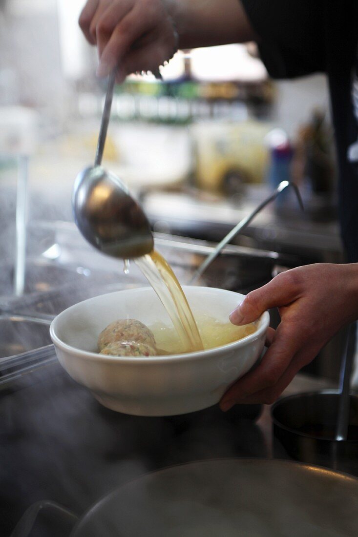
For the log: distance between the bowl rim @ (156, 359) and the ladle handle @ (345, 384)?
They're about 26.5cm apart.

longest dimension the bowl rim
Roughly 18.2cm at its longest.

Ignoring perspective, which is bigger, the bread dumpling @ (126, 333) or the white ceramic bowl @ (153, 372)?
The white ceramic bowl is larger.

